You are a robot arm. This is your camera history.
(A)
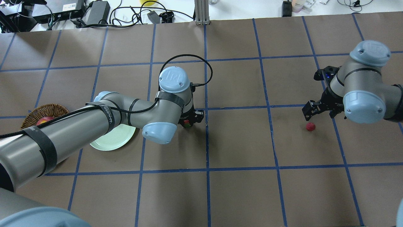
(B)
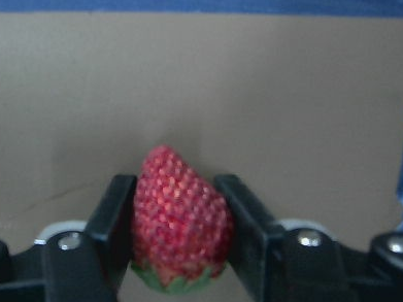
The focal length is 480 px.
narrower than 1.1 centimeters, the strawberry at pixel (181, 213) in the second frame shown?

nope

